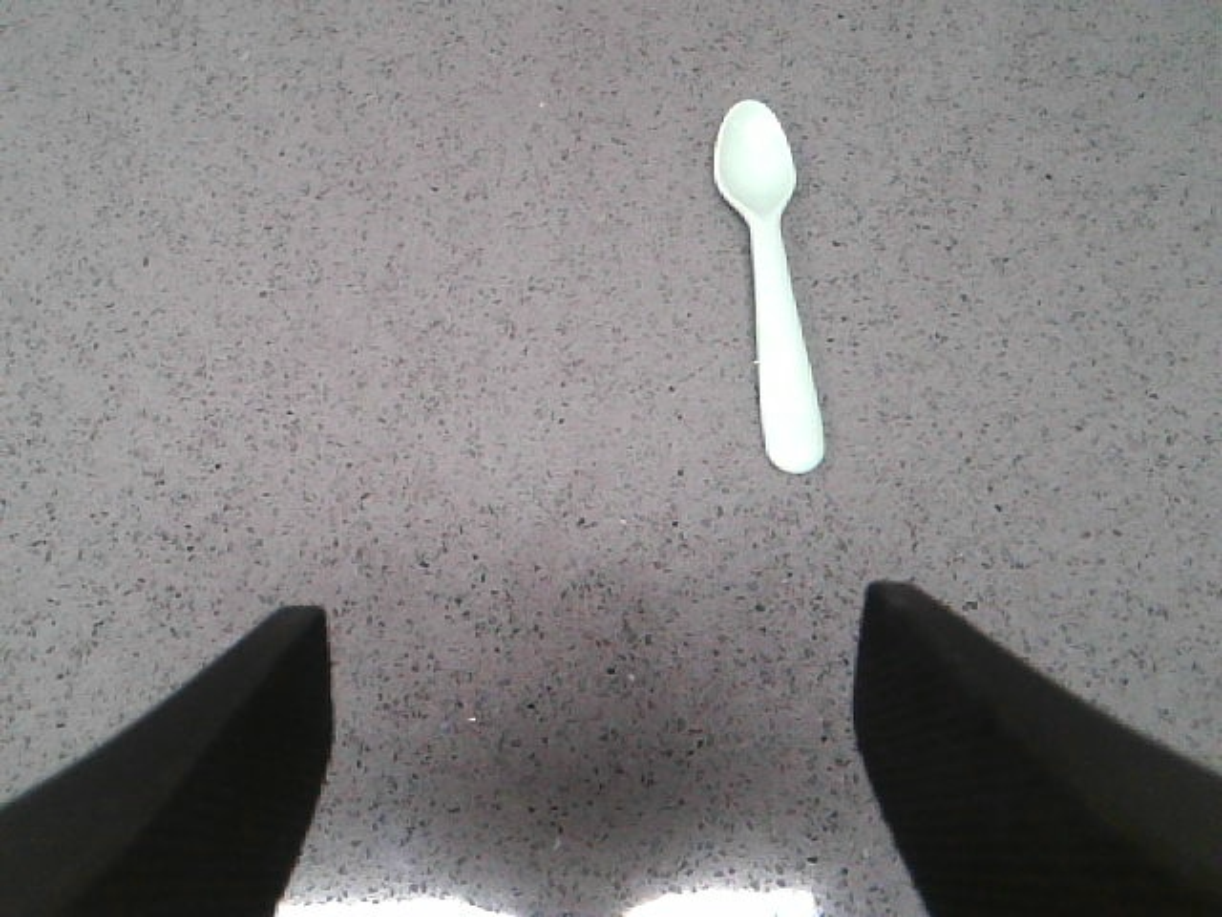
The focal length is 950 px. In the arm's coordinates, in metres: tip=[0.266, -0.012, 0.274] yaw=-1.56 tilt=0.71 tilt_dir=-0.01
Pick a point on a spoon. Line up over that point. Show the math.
Spoon: at (753, 161)
Spot straight below the gripper: (566, 711)
Error right in the image ≈ 0.073 m
Error up in the image ≈ 0.211 m
Image right, in the arm's axes = (cos(yaw), sin(yaw)) = (cos(-1.56), sin(-1.56)) = (0.011, -1.000)
Image up, in the arm's axes = (-sin(yaw), cos(yaw)) = (1.000, 0.011)
Move = error right × image right + error up × image up = 0.073 × (0.011, -1.000) + 0.211 × (1.000, 0.011) = (0.212, -0.071) m
Goal = tip + move = (0.266, -0.012) + (0.212, -0.071) = (0.478, -0.083) m
Distance to move = √(0.212² + (-0.071)²) = 0.224 m
Lined up before moving (within 0.02 m)? 0.224 ≥ 0.02, so no
